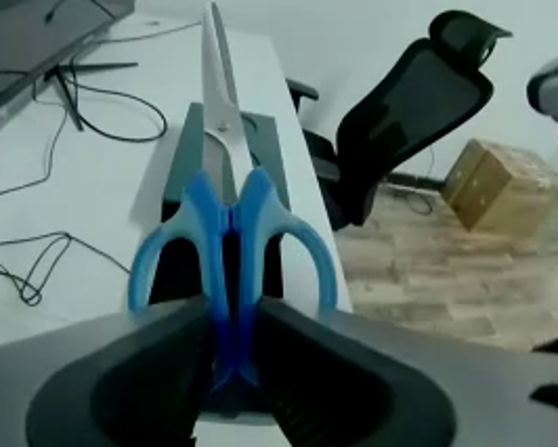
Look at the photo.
Quick one: depth of the point at (485, 204)? (Unit: m) Answer in a sentence.
Answer: The camera's distance to the point at (485, 204) comes out to 1.85 m.
Estimate the extra distance from the camera to the point at (326, 38) compared with the point at (7, 192). (Unit: m) Answer in a sentence.
Answer: The depth of the point at (326, 38) minus the depth of the point at (7, 192) comes out to 0.93 m.
I want to know how far the point at (414, 206) is from the camera. (Unit: m) Answer in a sentence.
Answer: Seen from the camera, the point at (414, 206) lies at a depth of 2.04 m.
distance camera the point at (273, 38)
(Unit: m) Answer in a sentence.
Answer: Relative to the camera, the point at (273, 38) sits at a depth of 1.23 m.
